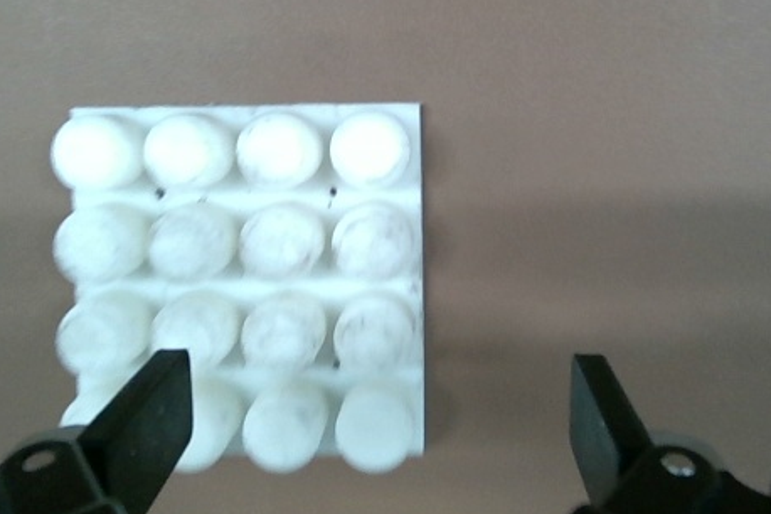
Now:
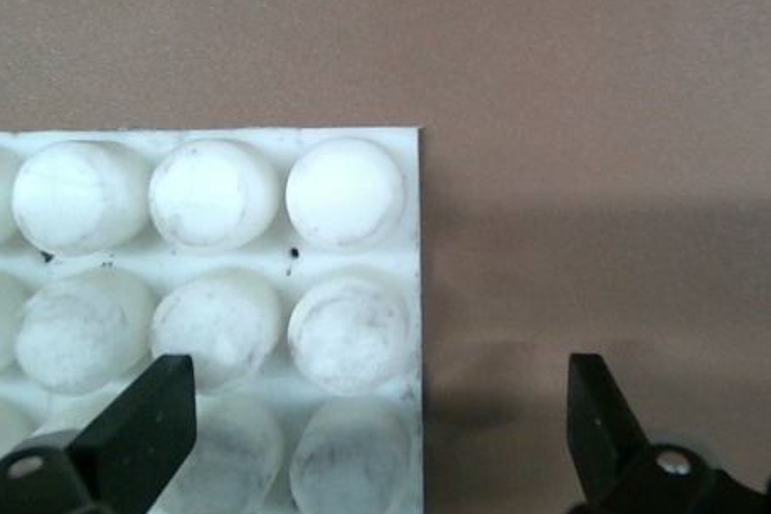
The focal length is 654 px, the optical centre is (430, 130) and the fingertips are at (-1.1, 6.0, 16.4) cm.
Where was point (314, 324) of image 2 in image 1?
[350, 236]
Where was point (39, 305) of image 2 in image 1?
[165, 224]
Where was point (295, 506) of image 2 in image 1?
[336, 363]
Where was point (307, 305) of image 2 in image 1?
[345, 223]
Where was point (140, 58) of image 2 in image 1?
[221, 54]
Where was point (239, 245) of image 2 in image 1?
[298, 183]
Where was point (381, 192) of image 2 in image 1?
[394, 148]
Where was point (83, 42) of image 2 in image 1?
[179, 43]
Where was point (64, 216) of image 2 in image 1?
[181, 164]
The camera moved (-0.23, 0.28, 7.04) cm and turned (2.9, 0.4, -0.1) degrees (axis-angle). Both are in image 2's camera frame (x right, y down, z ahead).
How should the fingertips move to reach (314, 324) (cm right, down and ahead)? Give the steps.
Match in image 1: (350, 236)
Lens distortion: small
With the camera's turn undone = (350, 236) rotated by (-2.9, -0.4, 0.1) degrees = (344, 270)
Shift in y = 270 - 324 = -54 px
Pixels from centre = 270 - 130 = 140 px
Depth = (focal length · move down - pixels from centre · move ahead) / shift = (654 · 0.28 - 140 · 7.04) / (-54) = (183.12 - 985.6) / (-54) = -802.48 / (-54) = 14.9 cm
Right of the camera = (x - centre x) · depth / focal length = (314 - 430) · 14.9 / 654 = -2.6 cm
Down from the camera = (y - centre y) · depth / focal length = (324 - 130) · 14.9 / 654 = 4.4 cm
Offset = (right, down, depth) - fingertips = (-2.6, 4.4, 14.9) - (-1.1, 6.0, 16.4) = (-1.5, -1.6, -1.5) cm
Between the fingers? maybe
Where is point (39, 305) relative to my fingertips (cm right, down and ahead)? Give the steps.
Match in image 1: (165, 224)
Lens distortion: small
With the camera's turn undone = (165, 224) rotated by (-2.9, -0.4, 0.1) degrees = (157, 258)
Shift in x = 157 - 39 = 118 px
Pixels from centre = 157 - 430 = -273 px
Depth = (focal length · move right - pixels from centre · move ahead) / shift = (654 · (-0.23) - (-273) · 7.04) / 118 = (-150.42 - (-1921.92)) / 118 = 1771.5 / 118 = 15.0 cm
Right of the camera ≈ -9.1 cm
Down from the camera ≈ 4.1 cm
Offset = (right, down, depth) - fingertips = (-9.1, 4.1, 15.0) - (-1.1, 6.0, 16.4) = (-8.0, -1.9, -1.4) cm
Between the fingers? no
